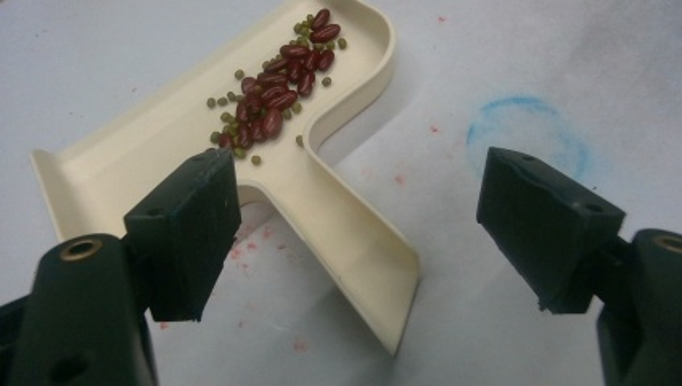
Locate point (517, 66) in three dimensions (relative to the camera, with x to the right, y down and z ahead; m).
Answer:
(0.082, -0.059, 0.162)

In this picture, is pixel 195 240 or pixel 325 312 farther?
pixel 325 312

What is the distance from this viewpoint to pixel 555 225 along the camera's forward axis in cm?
7.6

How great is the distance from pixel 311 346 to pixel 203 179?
72 mm

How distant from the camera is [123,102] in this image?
0.671 feet

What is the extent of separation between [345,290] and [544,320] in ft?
0.217

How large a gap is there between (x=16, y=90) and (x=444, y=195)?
0.281 m

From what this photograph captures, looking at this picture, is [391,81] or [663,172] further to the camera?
[391,81]

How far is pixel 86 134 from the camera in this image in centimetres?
19.8

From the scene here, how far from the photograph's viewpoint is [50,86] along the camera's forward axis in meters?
0.226

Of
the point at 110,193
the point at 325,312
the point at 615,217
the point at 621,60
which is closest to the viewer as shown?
the point at 615,217

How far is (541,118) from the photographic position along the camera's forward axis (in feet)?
0.484

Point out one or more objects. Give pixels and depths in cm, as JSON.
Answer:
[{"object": "handle", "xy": [354, 242], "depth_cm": 13.8}, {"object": "beans", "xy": [277, 89], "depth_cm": 17.7}]

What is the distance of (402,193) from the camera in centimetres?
14.4

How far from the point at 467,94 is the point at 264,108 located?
3.82 inches

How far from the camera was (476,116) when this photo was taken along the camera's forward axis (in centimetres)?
15.4

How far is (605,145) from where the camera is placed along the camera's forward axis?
0.449 ft

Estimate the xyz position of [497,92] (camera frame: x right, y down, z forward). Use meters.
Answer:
(0.071, -0.046, 0.158)
